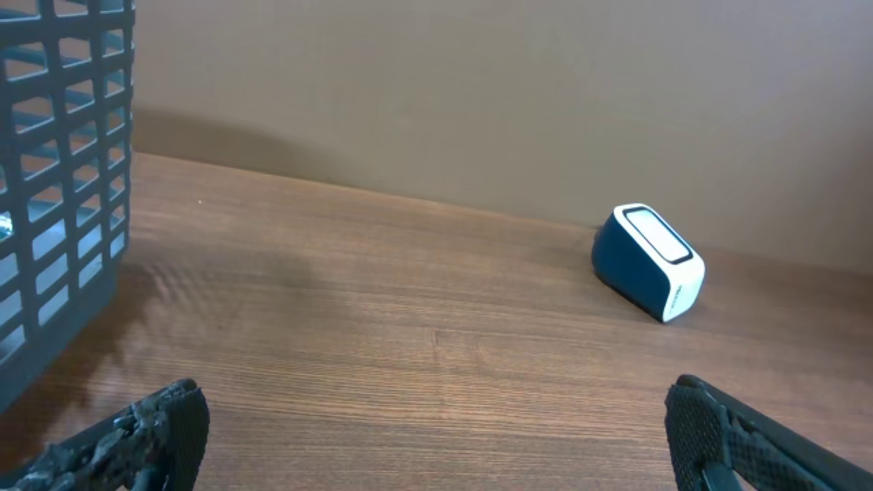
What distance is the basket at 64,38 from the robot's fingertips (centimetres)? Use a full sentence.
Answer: Distance from the claw tips to the basket at 64,38 is estimated at 24.3 centimetres.
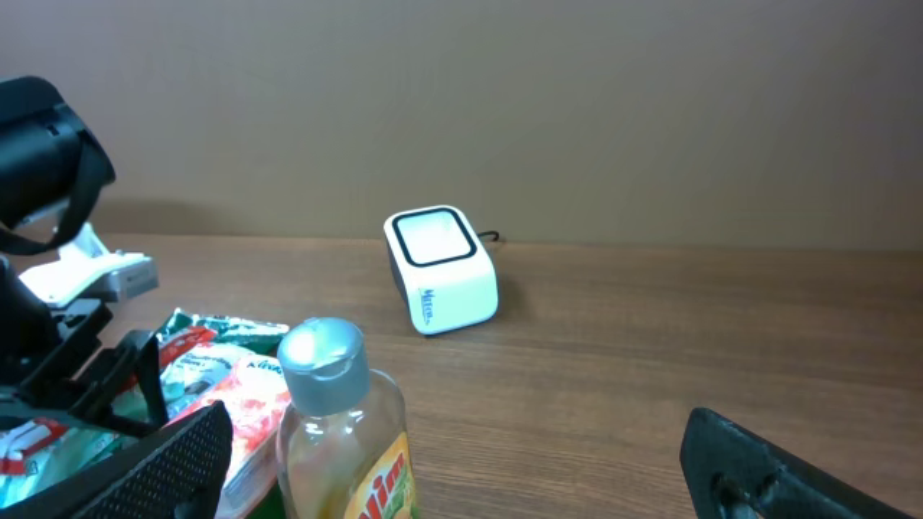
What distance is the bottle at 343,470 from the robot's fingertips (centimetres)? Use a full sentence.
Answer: Distance from the claw tips to the bottle at 343,470 is estimated at 10.2 centimetres.
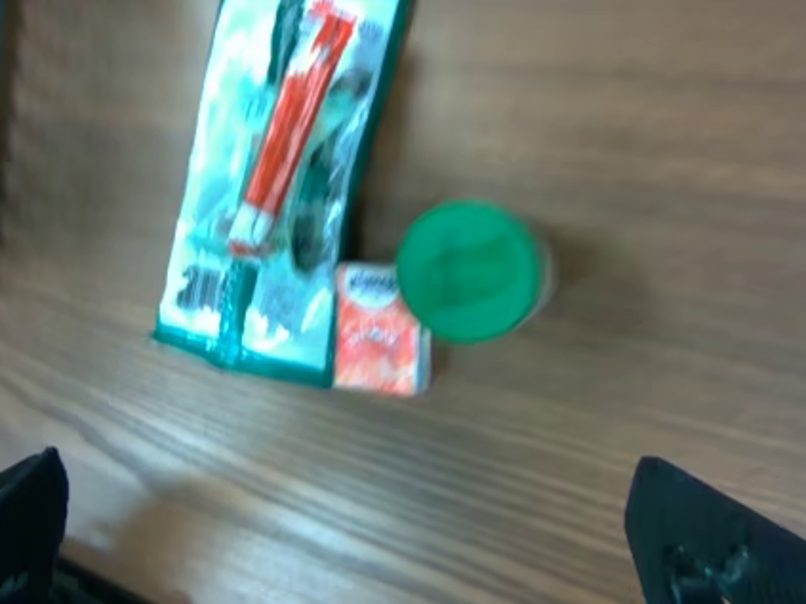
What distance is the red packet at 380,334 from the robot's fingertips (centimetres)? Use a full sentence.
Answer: Distance from the claw tips to the red packet at 380,334 is estimated at 26.4 centimetres.
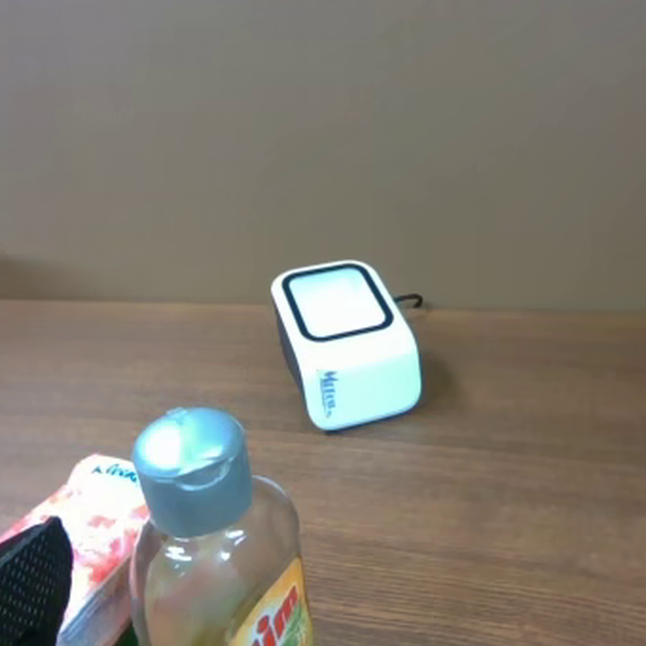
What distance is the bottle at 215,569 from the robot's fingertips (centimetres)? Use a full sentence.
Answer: Distance from the claw tips to the bottle at 215,569 is estimated at 9.6 centimetres.
